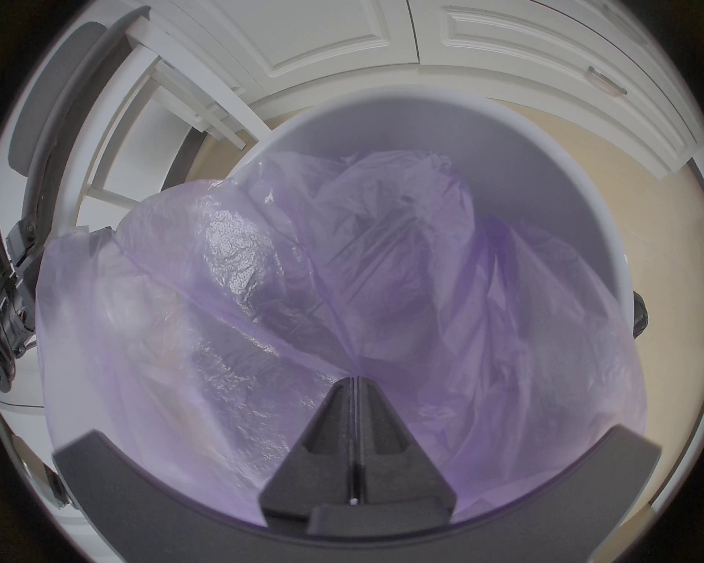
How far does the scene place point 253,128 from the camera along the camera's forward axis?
222 mm

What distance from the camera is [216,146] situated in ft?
1.905

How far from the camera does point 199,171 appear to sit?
59.8 cm

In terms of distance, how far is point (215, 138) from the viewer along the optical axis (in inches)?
23.57
